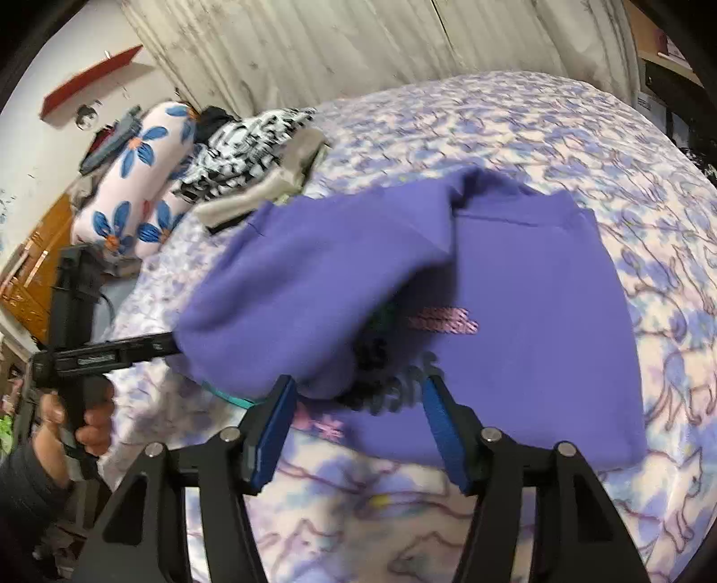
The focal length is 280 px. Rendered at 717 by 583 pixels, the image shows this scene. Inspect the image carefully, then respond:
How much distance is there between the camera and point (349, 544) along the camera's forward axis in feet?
0.429

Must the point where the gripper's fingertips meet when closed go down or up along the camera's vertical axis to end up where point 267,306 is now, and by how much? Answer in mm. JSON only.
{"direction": "up", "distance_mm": 38}

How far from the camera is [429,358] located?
18.1 centimetres

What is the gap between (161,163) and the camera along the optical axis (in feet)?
2.129

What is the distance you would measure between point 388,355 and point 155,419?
31.0cm

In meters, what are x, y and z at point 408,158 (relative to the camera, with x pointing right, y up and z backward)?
(0.087, 0.265, -0.428)

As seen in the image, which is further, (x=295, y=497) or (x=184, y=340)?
(x=295, y=497)

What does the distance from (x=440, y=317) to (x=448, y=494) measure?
124mm

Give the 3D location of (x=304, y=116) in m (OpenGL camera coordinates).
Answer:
(-0.123, 0.431, -0.498)

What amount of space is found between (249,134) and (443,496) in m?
0.727

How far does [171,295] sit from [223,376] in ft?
1.438

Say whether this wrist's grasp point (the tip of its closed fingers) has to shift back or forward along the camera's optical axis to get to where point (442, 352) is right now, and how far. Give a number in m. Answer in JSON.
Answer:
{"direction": "forward", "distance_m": 0.051}

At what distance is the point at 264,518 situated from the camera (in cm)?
15.3

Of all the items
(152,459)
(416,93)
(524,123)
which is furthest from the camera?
(416,93)

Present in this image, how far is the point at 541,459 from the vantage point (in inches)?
2.40

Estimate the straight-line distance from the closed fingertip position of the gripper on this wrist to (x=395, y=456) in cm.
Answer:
6.7

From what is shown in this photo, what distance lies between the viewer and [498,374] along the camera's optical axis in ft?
0.519

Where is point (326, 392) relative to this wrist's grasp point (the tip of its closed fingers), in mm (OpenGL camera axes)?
(-23, -19, -45)

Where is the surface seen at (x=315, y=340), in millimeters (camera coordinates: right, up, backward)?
(-22, -16, -138)

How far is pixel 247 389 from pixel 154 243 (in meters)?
0.851

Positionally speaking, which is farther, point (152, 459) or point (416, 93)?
point (416, 93)

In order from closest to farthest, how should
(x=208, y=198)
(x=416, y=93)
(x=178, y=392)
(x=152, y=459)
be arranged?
(x=152, y=459) < (x=178, y=392) < (x=208, y=198) < (x=416, y=93)

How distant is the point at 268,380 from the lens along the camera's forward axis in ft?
0.452

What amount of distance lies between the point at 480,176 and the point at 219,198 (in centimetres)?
51.2

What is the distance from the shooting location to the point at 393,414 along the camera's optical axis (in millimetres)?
174

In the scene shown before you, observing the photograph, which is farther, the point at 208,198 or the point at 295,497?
the point at 208,198

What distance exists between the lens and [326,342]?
139 millimetres
